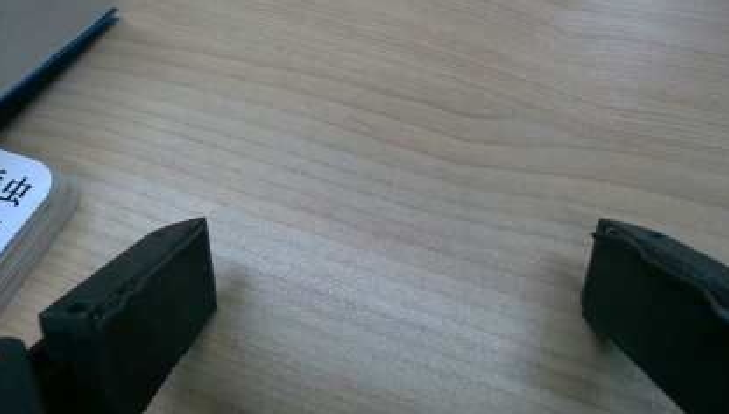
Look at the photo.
- What's the extra depth of the surface at (568,130) beyond the surface at (247,367)? Roughly is fine.
- 3 centimetres
- Give an estimate of the distance between the surface at (247,367) and the surface at (204,74). Roughly is fine.
- 10 centimetres
- Work out how far the surface at (174,179) is from the camera's viewpoint. Roughly is fine.
- 11 centimetres
- Compute the depth of the surface at (440,160) in camera coordinates. Roughly is fine.
- 11 centimetres
